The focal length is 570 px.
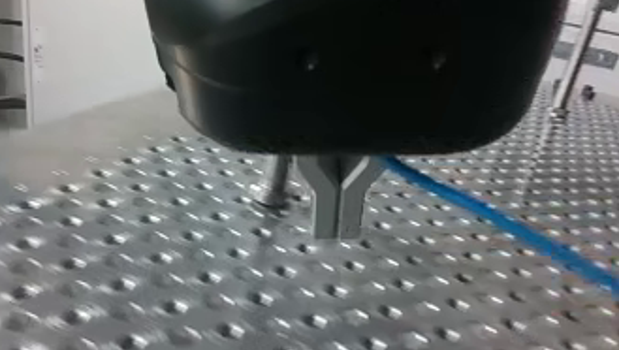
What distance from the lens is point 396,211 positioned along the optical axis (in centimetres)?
27.2

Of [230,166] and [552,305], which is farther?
[230,166]

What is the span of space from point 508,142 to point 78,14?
1.292 m

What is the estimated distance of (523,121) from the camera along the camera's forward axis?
462 mm

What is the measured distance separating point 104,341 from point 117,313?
13 mm

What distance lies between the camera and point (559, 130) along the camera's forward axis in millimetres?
455

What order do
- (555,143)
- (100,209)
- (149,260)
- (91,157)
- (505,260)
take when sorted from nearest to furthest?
(149,260) → (100,209) → (505,260) → (91,157) → (555,143)

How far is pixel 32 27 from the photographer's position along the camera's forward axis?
1.487 meters

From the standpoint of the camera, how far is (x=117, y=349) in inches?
6.11

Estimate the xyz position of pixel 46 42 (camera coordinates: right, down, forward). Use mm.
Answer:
(-684, -344, 1488)

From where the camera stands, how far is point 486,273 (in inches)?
9.14

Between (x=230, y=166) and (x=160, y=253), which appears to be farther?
(x=230, y=166)

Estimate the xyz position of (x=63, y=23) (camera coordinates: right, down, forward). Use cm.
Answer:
(-62.0, -38.1, 144.6)

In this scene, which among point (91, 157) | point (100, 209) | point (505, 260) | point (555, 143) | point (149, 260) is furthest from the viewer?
point (555, 143)

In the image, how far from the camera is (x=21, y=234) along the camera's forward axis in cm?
19.8

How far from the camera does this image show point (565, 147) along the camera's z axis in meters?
0.416

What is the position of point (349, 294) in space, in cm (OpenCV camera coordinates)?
(1.4, 4.2, 20.0)

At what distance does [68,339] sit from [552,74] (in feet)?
3.440

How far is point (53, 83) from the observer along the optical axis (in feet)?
5.005

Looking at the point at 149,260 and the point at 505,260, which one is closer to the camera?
the point at 149,260

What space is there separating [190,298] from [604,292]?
0.545 ft

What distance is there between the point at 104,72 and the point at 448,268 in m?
1.380

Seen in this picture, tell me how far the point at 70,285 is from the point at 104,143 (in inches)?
4.66
